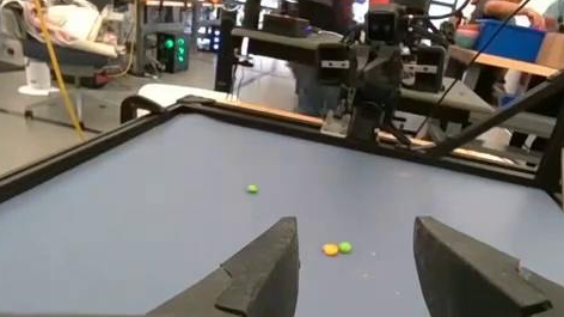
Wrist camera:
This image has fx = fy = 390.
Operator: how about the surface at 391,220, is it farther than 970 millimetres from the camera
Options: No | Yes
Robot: No
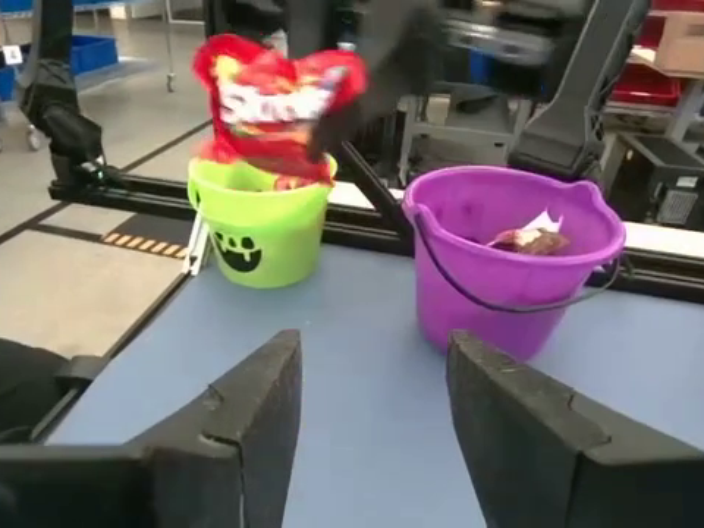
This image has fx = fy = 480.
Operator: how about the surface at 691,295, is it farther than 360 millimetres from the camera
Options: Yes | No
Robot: Yes
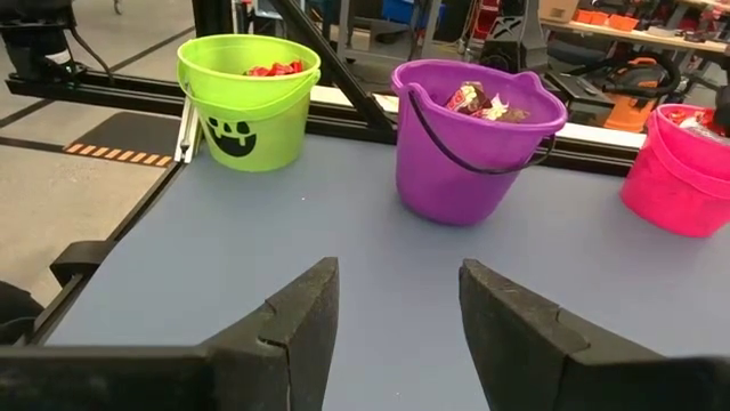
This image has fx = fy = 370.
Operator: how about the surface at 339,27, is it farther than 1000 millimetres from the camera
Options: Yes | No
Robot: Yes
